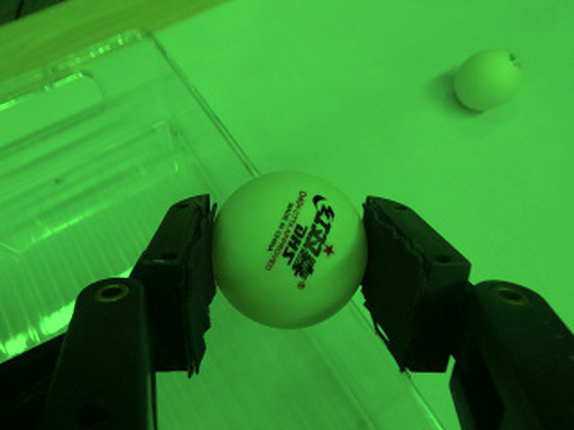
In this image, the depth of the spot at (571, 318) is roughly 24cm.
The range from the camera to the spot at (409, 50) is 31cm.
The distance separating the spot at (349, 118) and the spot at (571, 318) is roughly 18cm.
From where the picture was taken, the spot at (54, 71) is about 28cm away.
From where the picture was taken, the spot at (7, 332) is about 20cm away.
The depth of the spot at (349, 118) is 28cm.
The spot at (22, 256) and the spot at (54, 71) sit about 15cm from each other.
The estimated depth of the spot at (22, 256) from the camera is 22cm.
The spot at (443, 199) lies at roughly 26cm from the camera.
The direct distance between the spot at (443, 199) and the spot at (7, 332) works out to 28cm.
